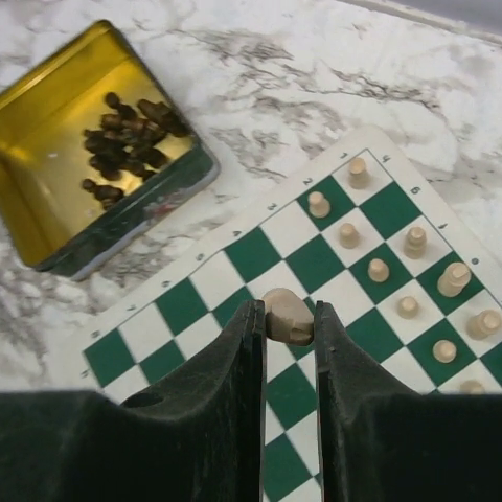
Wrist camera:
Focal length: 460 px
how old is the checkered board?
Can't tell the board's age from a photo.
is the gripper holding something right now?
Yes, there's a light-coloured piece between its fingers.
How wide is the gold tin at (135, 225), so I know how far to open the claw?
Maybe 18.0 centimeters.
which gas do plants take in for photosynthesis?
Plants take in carbon dioxide.
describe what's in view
A black gripper holds a pale game piece over a green and white checkered board with other pale pieces on it, next to an open gold-lined tin of dark pieces on a marble-patterned surface.
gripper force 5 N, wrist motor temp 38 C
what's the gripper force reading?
The gripper force reads 5 N.
